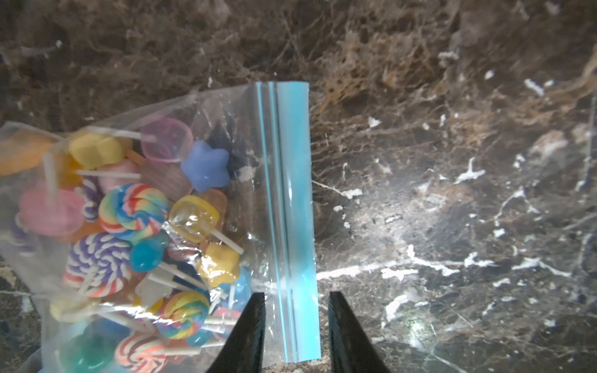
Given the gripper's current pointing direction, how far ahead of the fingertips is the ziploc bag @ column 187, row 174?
roughly 1.2 inches

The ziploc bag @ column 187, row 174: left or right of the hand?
left

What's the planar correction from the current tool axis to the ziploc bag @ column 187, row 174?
left 2.1 inches / up 1.8 inches

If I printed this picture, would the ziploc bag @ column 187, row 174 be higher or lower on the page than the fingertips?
higher

